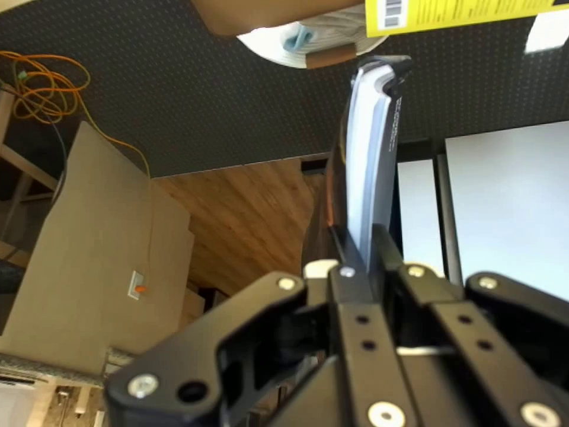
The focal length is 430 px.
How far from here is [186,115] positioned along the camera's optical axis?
167.8 centimetres

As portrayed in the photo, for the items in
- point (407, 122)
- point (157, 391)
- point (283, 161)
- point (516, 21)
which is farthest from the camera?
point (283, 161)

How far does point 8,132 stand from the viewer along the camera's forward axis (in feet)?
6.072

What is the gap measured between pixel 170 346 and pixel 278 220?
2.476 meters

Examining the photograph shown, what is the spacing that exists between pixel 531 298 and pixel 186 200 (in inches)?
93.96

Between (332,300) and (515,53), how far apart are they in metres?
1.379

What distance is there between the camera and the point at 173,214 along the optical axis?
2384 mm

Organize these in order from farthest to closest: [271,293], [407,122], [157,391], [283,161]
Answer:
1. [283,161]
2. [407,122]
3. [271,293]
4. [157,391]

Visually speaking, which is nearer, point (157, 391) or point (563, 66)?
point (157, 391)

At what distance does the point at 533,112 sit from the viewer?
57.15 inches

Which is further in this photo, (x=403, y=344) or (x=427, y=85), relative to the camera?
(x=427, y=85)

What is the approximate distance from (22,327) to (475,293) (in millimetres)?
1678

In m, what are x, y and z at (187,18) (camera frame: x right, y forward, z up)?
(-0.285, 1.278, 0.575)

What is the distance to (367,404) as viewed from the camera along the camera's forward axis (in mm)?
71

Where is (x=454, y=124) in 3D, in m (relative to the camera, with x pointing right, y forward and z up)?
(0.597, 1.534, 0.314)

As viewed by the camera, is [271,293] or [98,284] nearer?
[271,293]

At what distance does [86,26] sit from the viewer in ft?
4.418

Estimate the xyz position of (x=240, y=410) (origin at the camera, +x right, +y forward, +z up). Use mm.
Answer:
(-10, 102, -47)

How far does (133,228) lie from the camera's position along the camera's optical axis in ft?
6.716

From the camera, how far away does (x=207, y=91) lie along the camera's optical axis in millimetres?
1544

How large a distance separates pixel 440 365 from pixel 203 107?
5.335ft

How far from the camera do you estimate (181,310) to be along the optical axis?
2.352 metres

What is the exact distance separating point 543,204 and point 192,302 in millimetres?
2690
